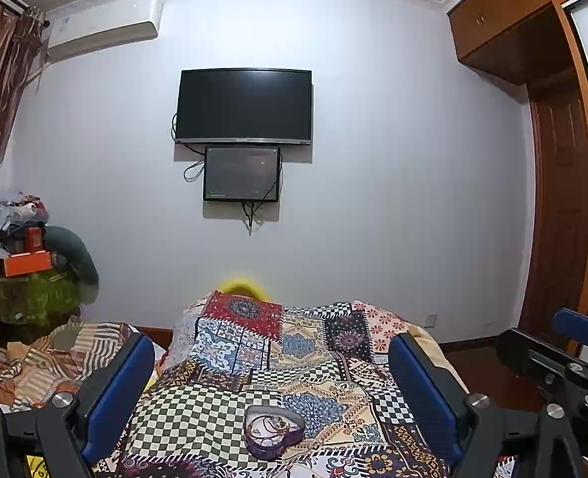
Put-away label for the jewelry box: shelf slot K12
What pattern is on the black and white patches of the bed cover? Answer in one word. Checkered
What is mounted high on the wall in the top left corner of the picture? It is a white air conditioner.
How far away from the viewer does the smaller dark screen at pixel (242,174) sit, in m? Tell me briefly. Estimated at 1.54 m.
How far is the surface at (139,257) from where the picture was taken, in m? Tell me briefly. I'd say 1.60 m.
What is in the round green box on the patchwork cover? The box is purple and heart-shaped.
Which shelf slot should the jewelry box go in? Slot K12
